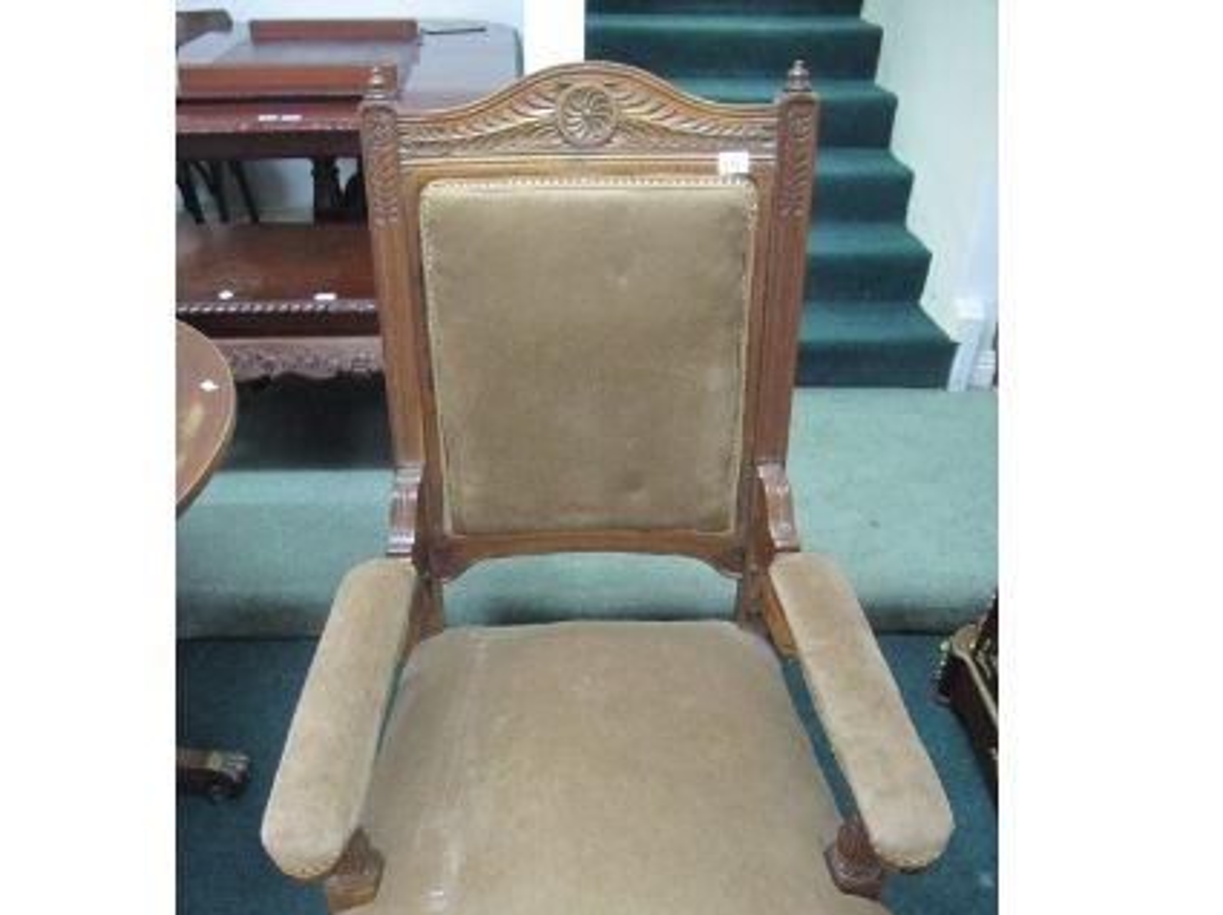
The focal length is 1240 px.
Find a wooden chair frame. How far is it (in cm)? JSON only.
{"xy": [594, 145], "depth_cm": 154.4}
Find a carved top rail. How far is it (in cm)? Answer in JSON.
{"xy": [582, 119], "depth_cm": 153.5}
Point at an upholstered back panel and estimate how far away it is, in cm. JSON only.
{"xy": [588, 349], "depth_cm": 162.6}
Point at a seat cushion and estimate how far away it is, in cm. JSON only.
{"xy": [605, 858], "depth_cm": 144.4}
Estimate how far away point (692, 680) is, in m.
1.674
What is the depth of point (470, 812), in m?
1.495
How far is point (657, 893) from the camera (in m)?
1.416
